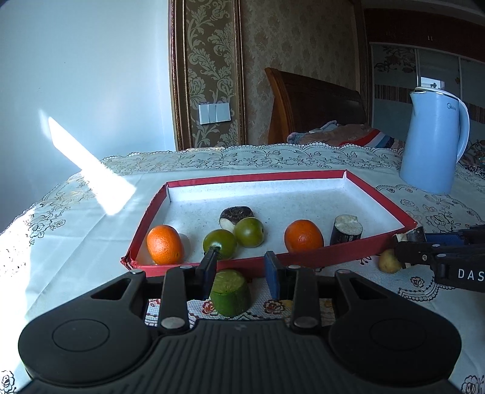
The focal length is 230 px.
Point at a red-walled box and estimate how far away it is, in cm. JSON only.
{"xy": [303, 258], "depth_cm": 19.8}
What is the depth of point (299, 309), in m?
0.066
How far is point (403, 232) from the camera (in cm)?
20.6
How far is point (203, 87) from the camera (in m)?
0.899
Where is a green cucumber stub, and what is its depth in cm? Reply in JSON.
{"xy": [230, 291], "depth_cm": 16.4}
